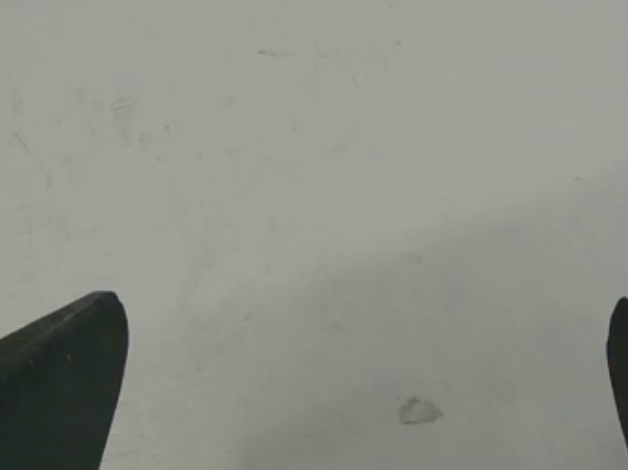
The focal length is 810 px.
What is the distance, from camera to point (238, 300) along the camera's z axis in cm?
24.7

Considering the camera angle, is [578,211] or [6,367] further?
[578,211]

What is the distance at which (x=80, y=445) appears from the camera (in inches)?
5.10

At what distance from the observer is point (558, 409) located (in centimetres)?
22.3

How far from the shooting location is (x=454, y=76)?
0.934 ft

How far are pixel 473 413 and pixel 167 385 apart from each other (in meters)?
0.087

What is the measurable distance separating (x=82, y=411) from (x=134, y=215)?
140mm

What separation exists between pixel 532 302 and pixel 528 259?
0.015 metres

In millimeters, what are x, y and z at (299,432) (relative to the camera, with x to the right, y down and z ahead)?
(-4, 55, 226)

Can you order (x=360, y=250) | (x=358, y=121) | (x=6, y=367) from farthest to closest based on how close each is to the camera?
(x=358, y=121)
(x=360, y=250)
(x=6, y=367)

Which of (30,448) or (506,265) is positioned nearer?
(30,448)

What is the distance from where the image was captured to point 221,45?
0.298m

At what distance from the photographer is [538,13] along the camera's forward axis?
29.7 cm

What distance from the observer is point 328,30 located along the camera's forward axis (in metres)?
0.299

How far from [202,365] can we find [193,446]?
0.078 ft

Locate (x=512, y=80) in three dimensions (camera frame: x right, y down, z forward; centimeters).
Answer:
(7.1, -5.5, 28.2)

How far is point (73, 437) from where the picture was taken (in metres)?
0.127

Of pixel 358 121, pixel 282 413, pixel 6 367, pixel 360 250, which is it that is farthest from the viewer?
pixel 358 121

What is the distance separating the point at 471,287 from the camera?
0.244 m

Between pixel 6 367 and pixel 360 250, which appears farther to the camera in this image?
pixel 360 250

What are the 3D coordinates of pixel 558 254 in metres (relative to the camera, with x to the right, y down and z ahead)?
(0.077, 0.006, 0.247)

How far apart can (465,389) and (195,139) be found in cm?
12.4

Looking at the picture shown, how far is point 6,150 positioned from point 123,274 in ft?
0.218
